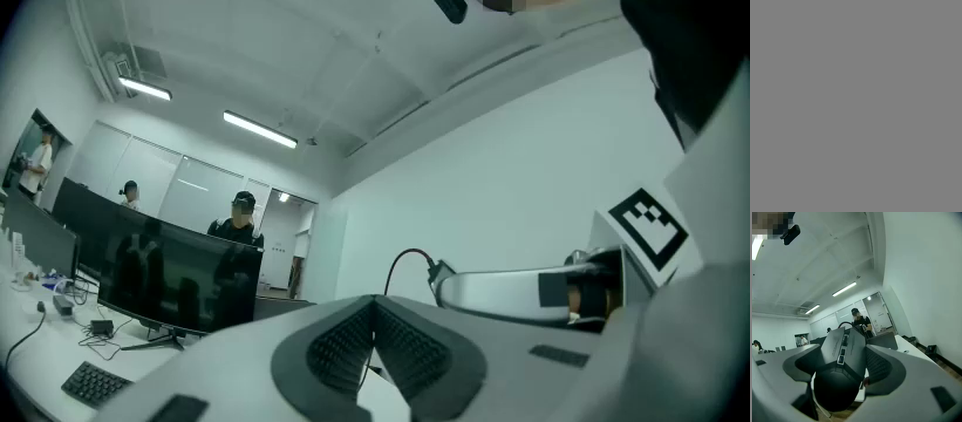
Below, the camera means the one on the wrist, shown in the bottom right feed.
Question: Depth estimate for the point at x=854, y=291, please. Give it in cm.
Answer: 335.6 centimeters.

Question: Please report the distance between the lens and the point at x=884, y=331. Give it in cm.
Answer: 342.4 centimeters.

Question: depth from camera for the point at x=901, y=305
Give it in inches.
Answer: 81.3 inches.

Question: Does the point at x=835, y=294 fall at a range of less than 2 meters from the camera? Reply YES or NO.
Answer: NO.

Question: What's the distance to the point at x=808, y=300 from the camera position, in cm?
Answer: 344.1 centimeters.

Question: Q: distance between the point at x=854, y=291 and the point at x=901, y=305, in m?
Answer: 2.237 meters.

